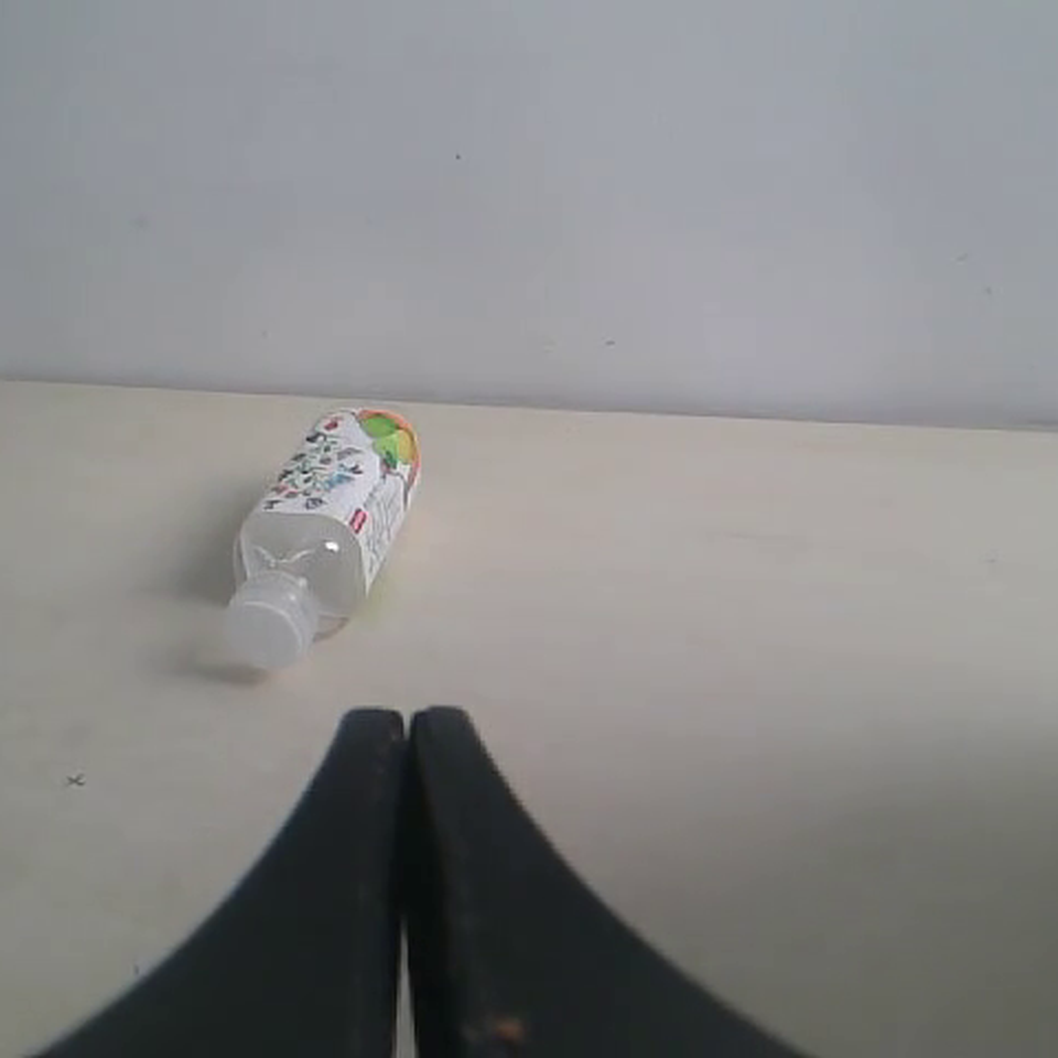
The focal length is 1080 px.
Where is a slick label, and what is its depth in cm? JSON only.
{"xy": [342, 477], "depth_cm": 54.0}
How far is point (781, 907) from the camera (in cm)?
37.4
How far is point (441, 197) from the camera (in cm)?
68.4
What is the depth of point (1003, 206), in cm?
59.0
